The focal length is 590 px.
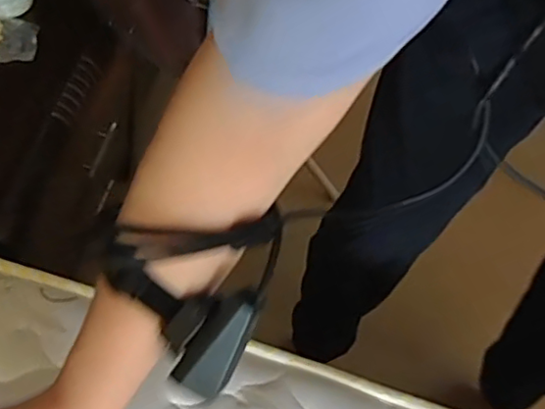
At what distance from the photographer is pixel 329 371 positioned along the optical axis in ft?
1.887

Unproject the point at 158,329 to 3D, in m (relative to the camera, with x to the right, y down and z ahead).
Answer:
(-0.069, 0.075, 0.349)

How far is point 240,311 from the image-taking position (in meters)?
0.338

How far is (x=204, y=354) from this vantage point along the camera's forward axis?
34.4cm

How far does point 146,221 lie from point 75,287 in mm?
247

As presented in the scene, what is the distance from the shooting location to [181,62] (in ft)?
3.104

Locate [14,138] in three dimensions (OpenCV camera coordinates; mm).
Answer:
(-308, -81, 664)

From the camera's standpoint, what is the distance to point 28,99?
696mm

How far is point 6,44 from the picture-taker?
717 millimetres

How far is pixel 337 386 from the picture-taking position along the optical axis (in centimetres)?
56.4

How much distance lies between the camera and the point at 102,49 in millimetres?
800

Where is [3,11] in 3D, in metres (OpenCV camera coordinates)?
(-0.352, -0.256, 0.732)

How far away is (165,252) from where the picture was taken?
338mm
